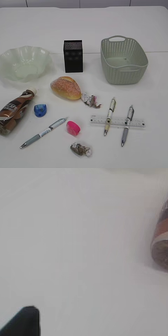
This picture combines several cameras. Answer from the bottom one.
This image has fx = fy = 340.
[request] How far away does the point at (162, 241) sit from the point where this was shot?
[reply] About 0.379 m from the camera.
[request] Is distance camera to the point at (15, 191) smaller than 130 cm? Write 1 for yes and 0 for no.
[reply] 1
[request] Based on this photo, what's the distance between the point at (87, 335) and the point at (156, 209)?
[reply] About 0.209 m.
